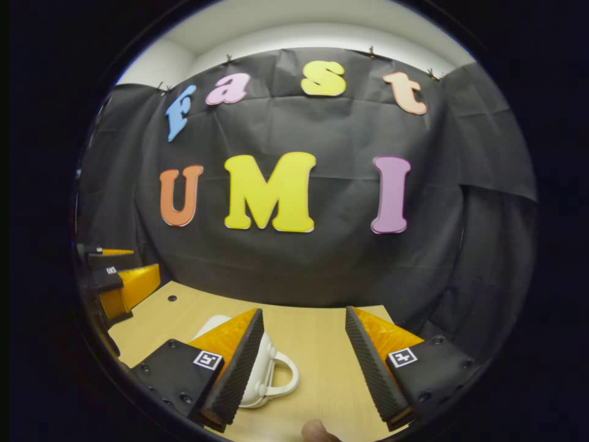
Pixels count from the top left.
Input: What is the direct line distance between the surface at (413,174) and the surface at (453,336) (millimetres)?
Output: Close to 953 millimeters.
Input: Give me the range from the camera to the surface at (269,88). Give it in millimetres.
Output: The camera is 709 millimeters from the surface at (269,88).
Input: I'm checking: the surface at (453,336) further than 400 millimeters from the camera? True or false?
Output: True.
